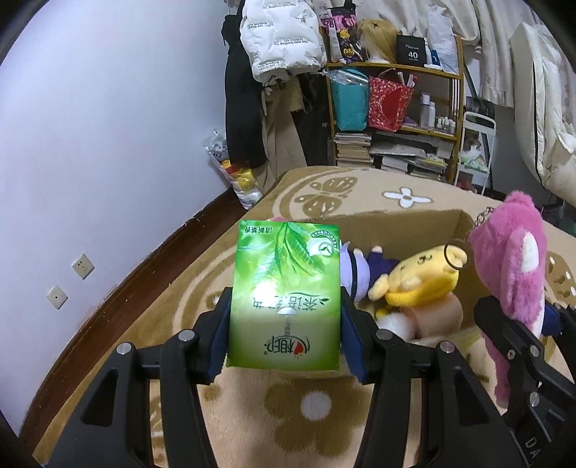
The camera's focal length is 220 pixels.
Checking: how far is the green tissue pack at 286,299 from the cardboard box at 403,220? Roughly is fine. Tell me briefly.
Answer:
Approximately 19 cm.
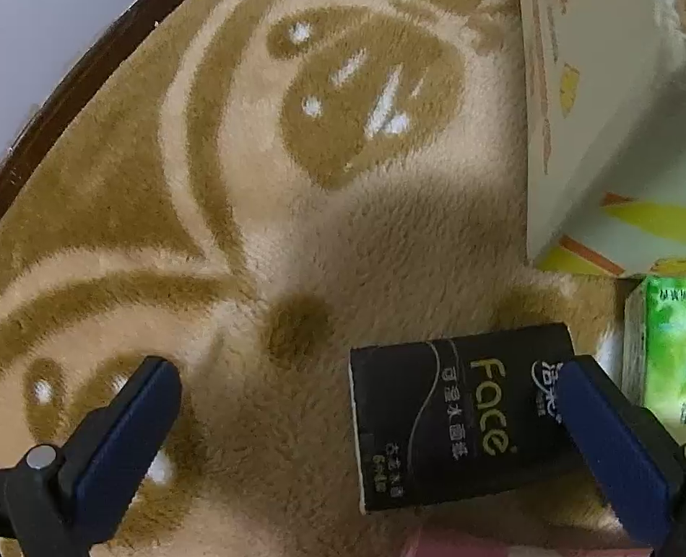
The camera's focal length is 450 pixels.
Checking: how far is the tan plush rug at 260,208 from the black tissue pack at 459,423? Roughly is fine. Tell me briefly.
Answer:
Approximately 11 cm.
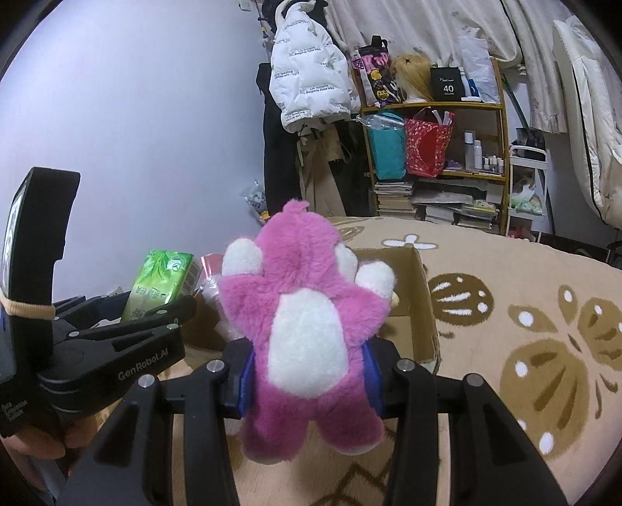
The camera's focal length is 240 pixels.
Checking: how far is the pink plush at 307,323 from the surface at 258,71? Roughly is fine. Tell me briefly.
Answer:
Approximately 129 cm.
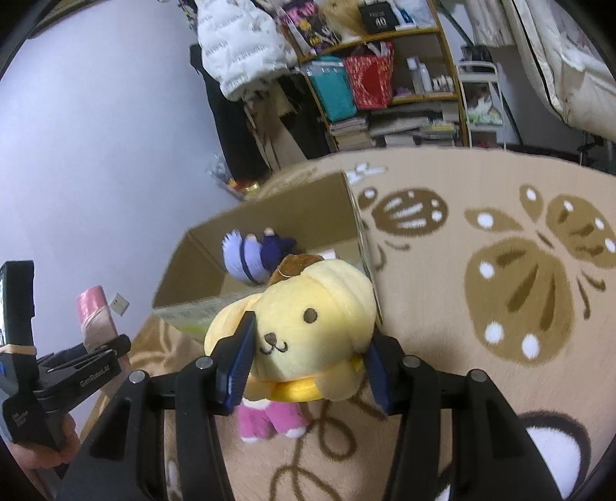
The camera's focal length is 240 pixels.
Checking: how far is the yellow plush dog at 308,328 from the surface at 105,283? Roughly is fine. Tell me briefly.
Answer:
Approximately 123 cm.
